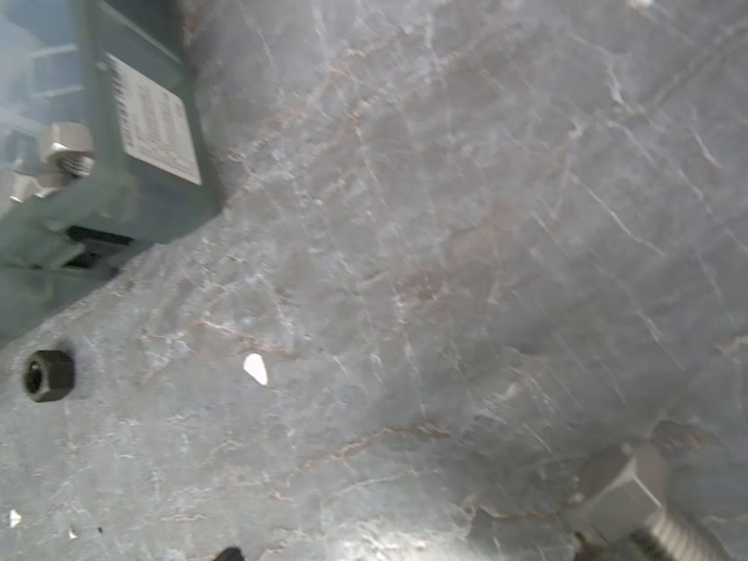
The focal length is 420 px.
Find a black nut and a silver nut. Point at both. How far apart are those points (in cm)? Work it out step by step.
Black nut: at (47, 378), depth ≈ 19.3 cm
Silver nut: at (64, 140), depth ≈ 17.2 cm
Difference in the image plane ≈ 9.7 cm
Depth difference = 19.3 - 17.2 = 2.1 cm
Total distance = √(difference in the image plane² + depth difference²) = √(9.7² + 2.1²) = 9.9 cm
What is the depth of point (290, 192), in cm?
15.6
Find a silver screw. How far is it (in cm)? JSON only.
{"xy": [624, 511], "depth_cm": 9.8}
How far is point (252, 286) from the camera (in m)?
0.162
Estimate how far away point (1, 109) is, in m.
0.164
